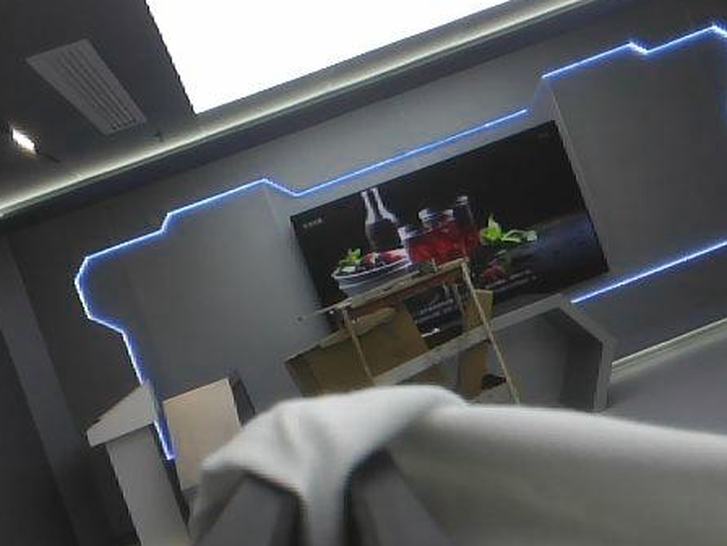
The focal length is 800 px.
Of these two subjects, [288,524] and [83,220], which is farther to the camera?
[83,220]

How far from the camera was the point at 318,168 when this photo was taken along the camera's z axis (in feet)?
18.728

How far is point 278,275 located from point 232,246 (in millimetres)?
410

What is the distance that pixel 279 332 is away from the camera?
605.2 cm

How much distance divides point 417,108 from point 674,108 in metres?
1.798

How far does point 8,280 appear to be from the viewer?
6.034 meters

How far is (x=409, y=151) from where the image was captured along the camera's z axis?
5.662 meters

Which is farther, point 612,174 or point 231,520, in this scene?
point 612,174

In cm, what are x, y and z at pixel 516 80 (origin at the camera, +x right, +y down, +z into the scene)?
(106.3, -134.3, 567.8)

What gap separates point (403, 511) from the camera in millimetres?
91

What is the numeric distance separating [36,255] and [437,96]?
10.490ft

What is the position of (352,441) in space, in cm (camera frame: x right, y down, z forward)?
(-0.1, 2.3, 10.7)

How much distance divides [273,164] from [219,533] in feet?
18.822

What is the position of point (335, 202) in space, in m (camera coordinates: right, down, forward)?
(-0.205, -0.510, 5.765)

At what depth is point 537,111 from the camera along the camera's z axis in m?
5.693

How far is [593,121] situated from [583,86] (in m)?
0.246

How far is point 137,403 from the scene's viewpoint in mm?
6303

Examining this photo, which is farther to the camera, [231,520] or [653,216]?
[653,216]

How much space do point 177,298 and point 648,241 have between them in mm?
3440

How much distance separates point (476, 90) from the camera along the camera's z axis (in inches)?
222.97

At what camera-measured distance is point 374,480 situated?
98 mm
